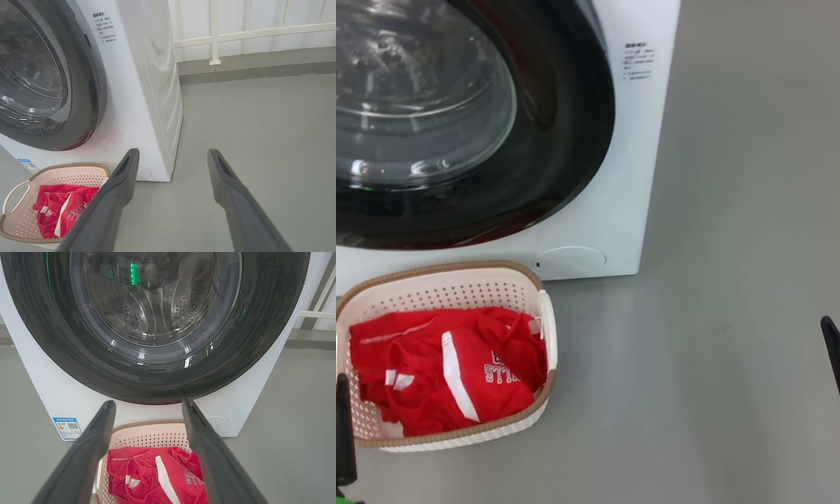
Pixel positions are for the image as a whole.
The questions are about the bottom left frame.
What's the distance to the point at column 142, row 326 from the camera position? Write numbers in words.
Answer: Thirty-four centimetres.
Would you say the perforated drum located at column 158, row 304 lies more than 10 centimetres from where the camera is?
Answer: Yes.
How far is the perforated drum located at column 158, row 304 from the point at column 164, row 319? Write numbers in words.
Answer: Three centimetres.
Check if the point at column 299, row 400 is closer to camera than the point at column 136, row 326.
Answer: No.
